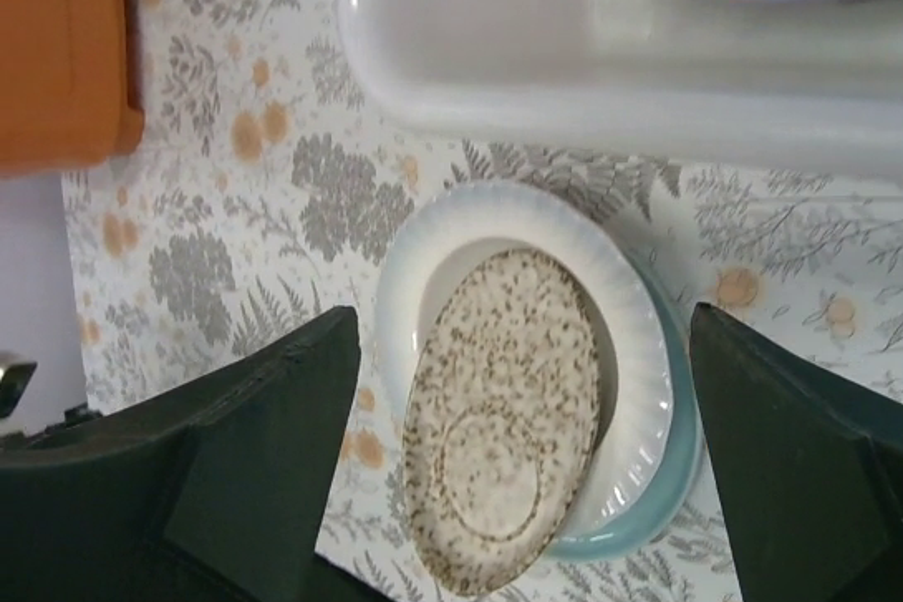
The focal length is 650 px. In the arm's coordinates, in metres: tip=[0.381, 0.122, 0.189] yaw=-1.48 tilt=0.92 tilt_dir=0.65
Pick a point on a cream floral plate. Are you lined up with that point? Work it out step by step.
Cream floral plate: at (502, 415)
Where the gripper would land if lowered vertically: (754, 237)
Offset right in the picture ≈ -0.112 m
Offset up in the picture ≈ -0.096 m
Picture right, in the arm's axes = (cos(yaw), sin(yaw)) = (cos(-1.48), sin(-1.48)) = (0.091, -0.996)
Picture up, in the arm's axes = (-sin(yaw), cos(yaw)) = (0.996, 0.091)
Move = offset right * picture right + offset up * picture up = -0.112 * (0.091, -0.996) + (-0.096) * (0.996, 0.091) = (-0.106, 0.103) m
New position = tip + move = (0.381, 0.122) + (-0.106, 0.103) = (0.275, 0.225) m
Length of the move = sqrt((-0.106)^2 + 0.103^2) = 0.148 m
Lined up (within 0.02 m)? 0.148 >= 0.02, so no
